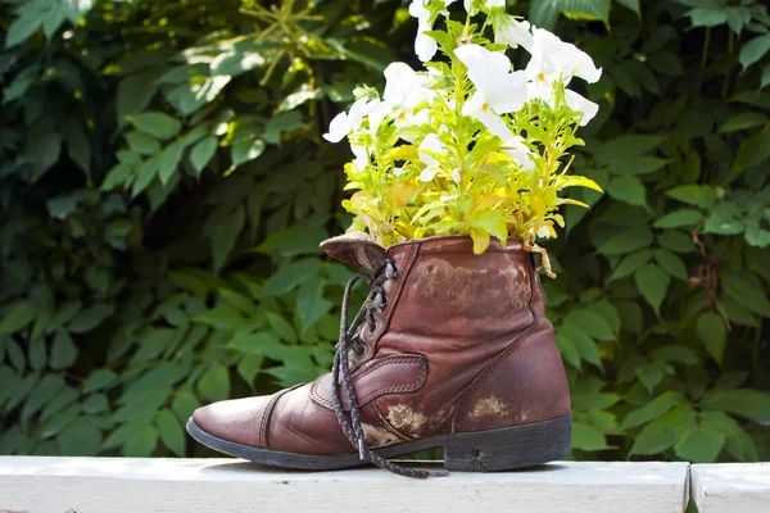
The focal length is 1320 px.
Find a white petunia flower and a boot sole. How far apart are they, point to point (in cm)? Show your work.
White petunia flower: pixel (492, 87), depth: about 93.6 cm
Boot sole: pixel (457, 450), depth: about 98.3 cm
Difference across the image: about 26.5 cm
Depth difference = 98.3 - 93.6 = 4.7 cm
Total distance = sqrt(difference across the image^2 + depth difference^2) = sqrt(26.5^2 + 4.7^2) = 26.9 cm
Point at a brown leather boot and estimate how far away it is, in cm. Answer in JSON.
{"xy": [419, 370], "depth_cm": 97.8}
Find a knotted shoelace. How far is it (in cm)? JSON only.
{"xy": [344, 367], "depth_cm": 100.5}
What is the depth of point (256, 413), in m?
1.020
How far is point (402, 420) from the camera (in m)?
0.982
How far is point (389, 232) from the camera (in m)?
1.023
